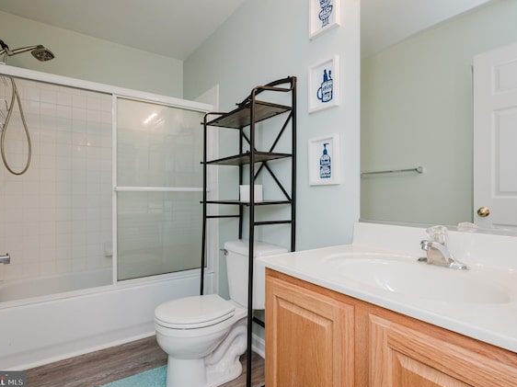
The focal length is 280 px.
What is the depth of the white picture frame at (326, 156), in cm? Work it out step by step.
Opposite edges: (323, 136), (324, 185)
Real size ≈ 25.8 cm
Apparent size = √((324 − 323)² + (185 − 136)²) = 49 px
Depth = focal length × real size / apparent size = 280 × 25.8 / 49 = 147.4 cm
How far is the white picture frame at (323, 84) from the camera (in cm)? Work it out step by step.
Opposite edges: (323, 60), (323, 110)
Real size ≈ 25.6 cm
Apparent size = 110 − 60 = 50 px
Depth = focal length × real size / apparent size = 280 × 25.6 / 50 = 143.4 cm
